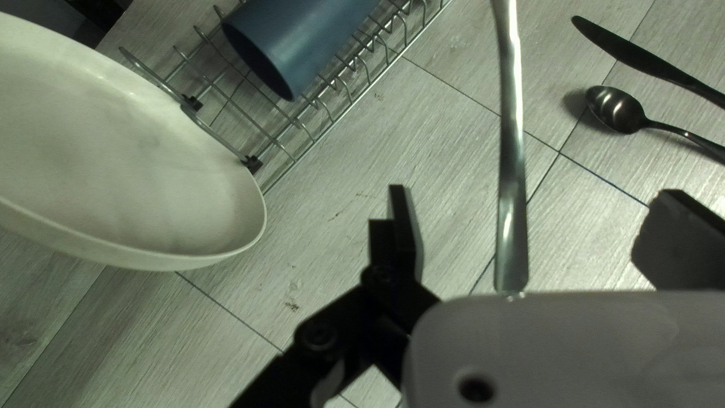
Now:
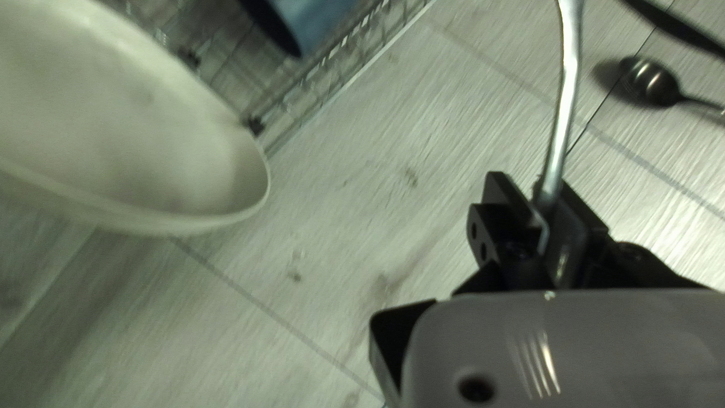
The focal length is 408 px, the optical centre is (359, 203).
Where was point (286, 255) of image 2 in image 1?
[284, 285]
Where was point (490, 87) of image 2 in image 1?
[469, 120]
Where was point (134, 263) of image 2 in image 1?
[141, 297]
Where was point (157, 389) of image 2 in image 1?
out of view
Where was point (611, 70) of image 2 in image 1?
[579, 100]
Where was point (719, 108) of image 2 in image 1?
[682, 131]
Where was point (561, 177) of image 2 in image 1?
moved
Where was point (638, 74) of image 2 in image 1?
[603, 102]
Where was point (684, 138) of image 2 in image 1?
[650, 160]
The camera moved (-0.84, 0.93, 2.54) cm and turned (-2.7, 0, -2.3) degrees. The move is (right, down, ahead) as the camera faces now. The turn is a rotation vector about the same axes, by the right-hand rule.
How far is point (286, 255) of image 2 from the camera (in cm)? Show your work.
Same point in image 1: (284, 285)
Lens distortion: small
With the camera's turn undone = (284, 285) rotated by (2.7, 0, 2.3) degrees = (282, 262)
Parallax in y = 262 - 255 = 7 px, too small to triangulate
Estimated depth ≈ 36.8 cm
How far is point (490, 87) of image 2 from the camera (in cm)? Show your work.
Same point in image 1: (469, 120)
Lens distortion: small
With the camera's turn undone = (469, 120) rotated by (2.7, 0, 2.3) degrees = (474, 104)
Parallax in y = 104 - 87 = 17 px
Pixels from centre = 104 - 203 = -99 px
Depth = (focal length * move down - pixels from centre * move ahead) / parallax = (408 * 0.93 - (-99) * 2.54) / 17 = (379.44 - (-251.46)) / 17 = 630.9 / 17 = 37.1 cm
